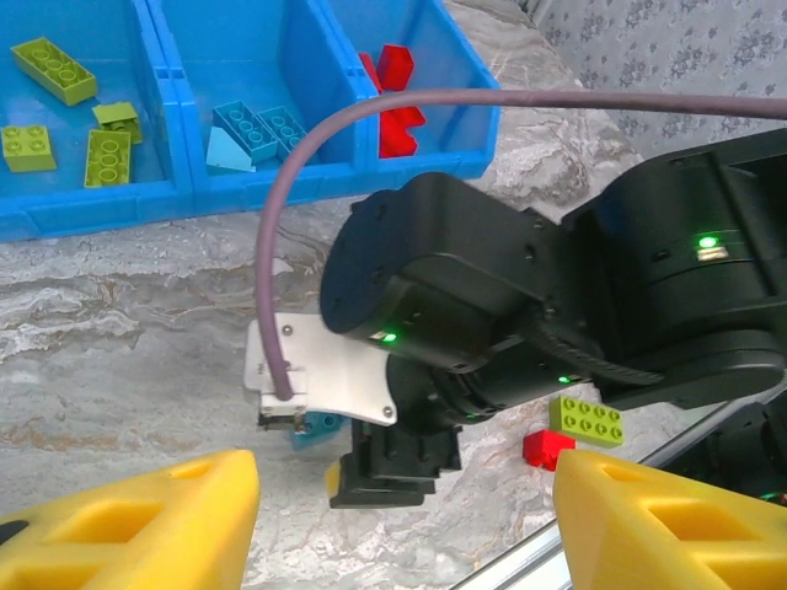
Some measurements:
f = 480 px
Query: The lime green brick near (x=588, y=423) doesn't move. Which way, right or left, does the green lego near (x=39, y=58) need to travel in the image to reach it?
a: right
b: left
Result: a
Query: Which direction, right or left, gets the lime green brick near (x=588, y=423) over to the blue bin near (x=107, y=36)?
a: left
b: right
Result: a
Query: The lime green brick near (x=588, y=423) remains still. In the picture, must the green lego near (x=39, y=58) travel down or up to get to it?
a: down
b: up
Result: a
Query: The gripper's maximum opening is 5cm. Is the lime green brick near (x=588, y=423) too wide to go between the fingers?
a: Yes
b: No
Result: b
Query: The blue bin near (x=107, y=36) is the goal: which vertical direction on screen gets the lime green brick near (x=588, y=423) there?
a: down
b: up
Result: b
